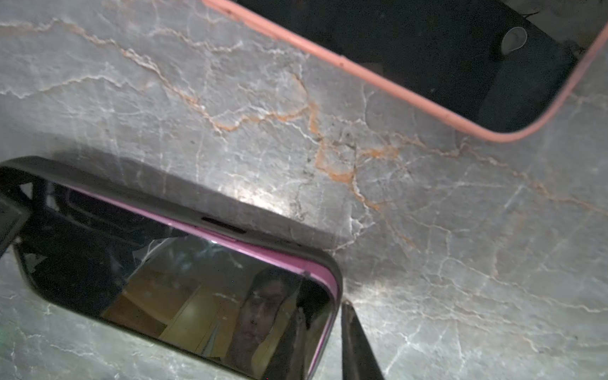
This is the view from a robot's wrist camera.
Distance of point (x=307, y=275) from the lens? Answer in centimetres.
9.1
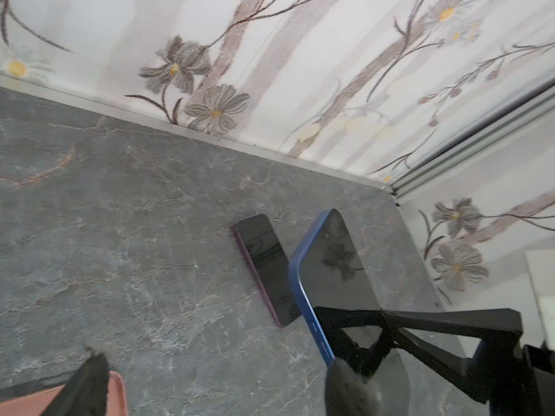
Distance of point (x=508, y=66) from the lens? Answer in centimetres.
69.0
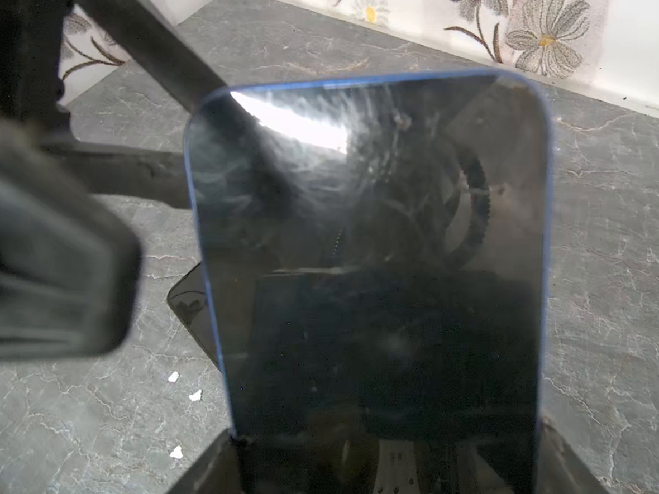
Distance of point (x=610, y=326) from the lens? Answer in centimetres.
29.1
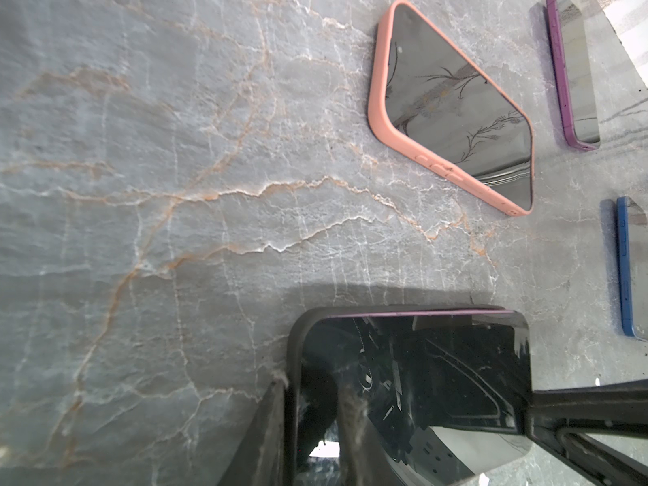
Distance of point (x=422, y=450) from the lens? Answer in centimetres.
11.6
